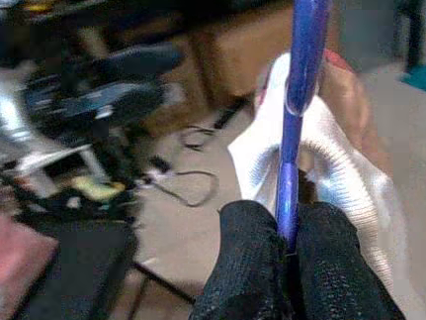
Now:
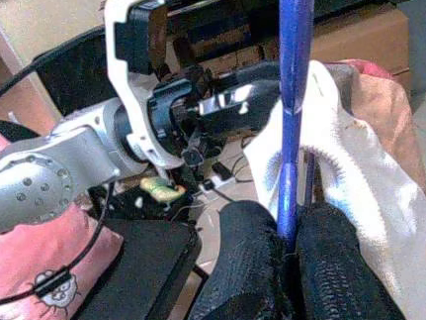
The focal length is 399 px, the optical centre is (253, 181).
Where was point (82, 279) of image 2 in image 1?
[12, 290]
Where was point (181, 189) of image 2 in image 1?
[120, 186]
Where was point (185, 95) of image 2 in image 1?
moved
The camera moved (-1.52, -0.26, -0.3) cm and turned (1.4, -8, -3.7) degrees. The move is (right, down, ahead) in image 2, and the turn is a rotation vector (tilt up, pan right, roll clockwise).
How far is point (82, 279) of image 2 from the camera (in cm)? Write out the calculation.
Same point in image 1: (12, 290)
Lens distortion: small
With the camera's turn undone = (12, 290) rotated by (-1.4, 8, 3.7) degrees = (75, 279)
Disparity in x = 75 - 82 = -7 px, too small to triangulate
Depth by eye: about 80.1 cm
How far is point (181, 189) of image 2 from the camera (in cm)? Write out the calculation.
Same point in image 1: (120, 186)
Lens distortion: small
With the camera's turn undone = (120, 186) rotated by (-1.4, 8, 3.7) degrees = (179, 189)
Disparity in x = 179 - 181 = -2 px, too small to triangulate
Depth by eye: about 153.9 cm
